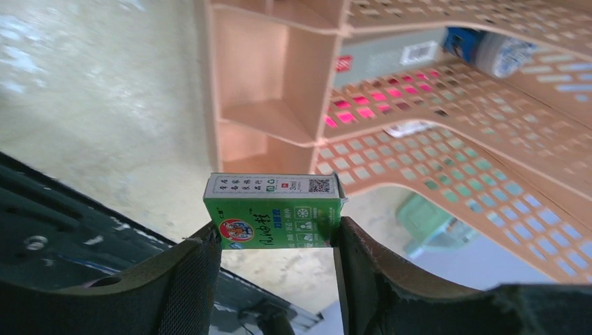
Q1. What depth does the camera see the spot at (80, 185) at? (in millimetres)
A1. Depth: 253 millimetres.

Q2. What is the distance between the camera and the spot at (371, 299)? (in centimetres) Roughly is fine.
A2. Approximately 8 centimetres.

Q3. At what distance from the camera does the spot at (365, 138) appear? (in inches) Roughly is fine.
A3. About 14 inches from the camera.

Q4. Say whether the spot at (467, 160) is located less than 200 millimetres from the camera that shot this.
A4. No

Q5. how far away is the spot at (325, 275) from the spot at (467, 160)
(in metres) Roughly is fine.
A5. My estimate is 0.44 metres.

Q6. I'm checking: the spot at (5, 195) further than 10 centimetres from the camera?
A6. Yes

